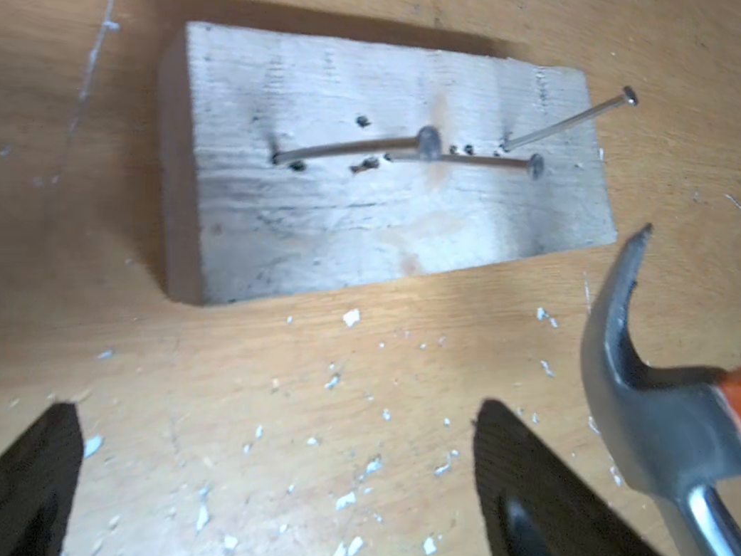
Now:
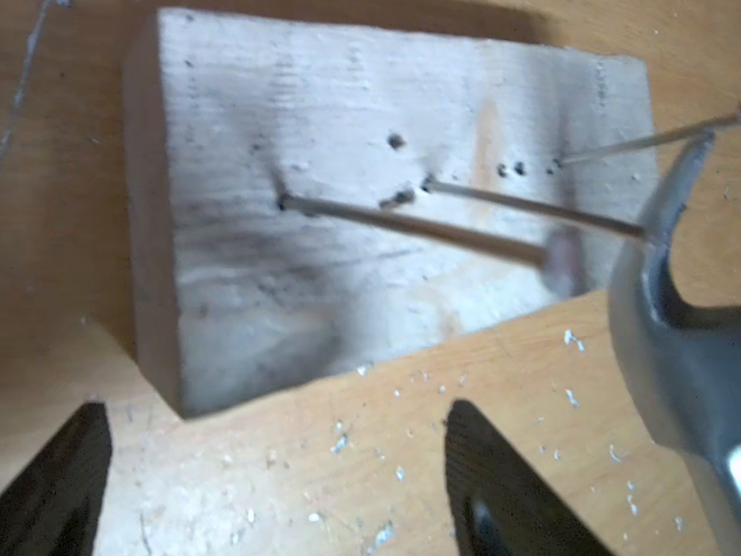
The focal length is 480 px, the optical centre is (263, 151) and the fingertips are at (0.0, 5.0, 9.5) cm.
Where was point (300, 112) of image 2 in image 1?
[288, 96]
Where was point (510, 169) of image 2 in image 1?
[460, 149]
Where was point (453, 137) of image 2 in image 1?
[410, 121]
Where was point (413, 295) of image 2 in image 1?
[380, 238]
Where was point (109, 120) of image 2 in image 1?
[147, 112]
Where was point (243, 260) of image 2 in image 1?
[246, 196]
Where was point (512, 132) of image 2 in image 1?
[461, 121]
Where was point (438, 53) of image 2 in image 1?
[396, 58]
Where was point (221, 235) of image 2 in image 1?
[230, 177]
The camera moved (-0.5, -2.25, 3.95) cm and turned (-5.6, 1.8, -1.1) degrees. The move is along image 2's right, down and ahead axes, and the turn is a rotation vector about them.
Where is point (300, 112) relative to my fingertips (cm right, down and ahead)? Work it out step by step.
Same point in image 1: (288, 96)
Lens distortion: small
Without the rotation = (288, 96) rotated by (5.6, -1.8, 1.1) degrees = (275, 48)
Shift in y = 48 - 112 = -64 px
Pixels from centre = 48 - 151 = -103 px
Depth = (focal length · move down - pixels from centre · move ahead) / shift = (480 · (-2.25) - (-103) · 3.95) / (-64) = (-1080 - (-406.85)) / (-64) = -673.15 / (-64) = 10.5 cm
Right of the camera = (x - centre x) · depth / focal length = (300 - 263) · 10.5 / 480 = 0.8 cm
Down from the camera = (y - centre y) · depth / focal length = (112 - 151) · 10.5 / 480 = -0.9 cm
From the fingertips = (right, down, depth) - fingertips = (0.8, -0.9, 10.5) - (0.0, 5.0, 9.5) = (0.8, -5.9, 1.0) cm
Is that point where the fingertips would close? no
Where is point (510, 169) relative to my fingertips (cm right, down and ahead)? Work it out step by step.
Same point in image 1: (460, 149)
Lens distortion: small
Without the rotation = (460, 149) rotated by (5.6, -1.8, 1.1) degrees = (444, 106)
Shift in x = 444 - 510 = -66 px
Pixels from centre = 444 - 263 = 181 px
Depth = (focal length · move right - pixels from centre · move ahead) / shift = (480 · (-0.5) - 181 · 3.95) / (-66) = (-240 - 714.95) / (-66) = -954.95 / (-66) = 14.5 cm
Right of the camera = (x - centre x) · depth / focal length = (510 - 263) · 14.5 / 480 = 7.5 cm
Down from the camera = (y - centre y) · depth / focal length = (169 - 151) · 14.5 / 480 = 0.5 cm
From the fingertips = (right, down, depth) - fingertips = (7.5, 0.5, 14.5) - (0.0, 5.0, 9.5) = (7.5, -4.5, 5.0) cm
Is that point where the fingertips would close? no
